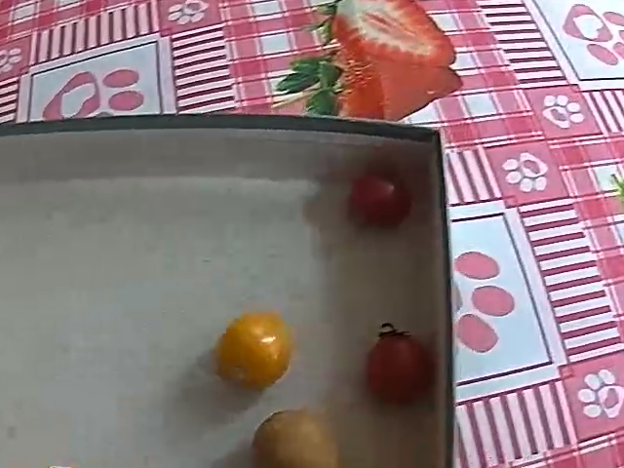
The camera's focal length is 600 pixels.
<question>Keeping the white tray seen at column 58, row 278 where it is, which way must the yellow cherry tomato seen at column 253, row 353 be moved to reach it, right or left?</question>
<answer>left</answer>
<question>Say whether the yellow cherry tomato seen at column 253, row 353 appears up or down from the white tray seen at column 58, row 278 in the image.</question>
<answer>down</answer>
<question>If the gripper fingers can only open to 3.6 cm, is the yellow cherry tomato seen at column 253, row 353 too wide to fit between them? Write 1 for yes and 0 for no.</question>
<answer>0</answer>
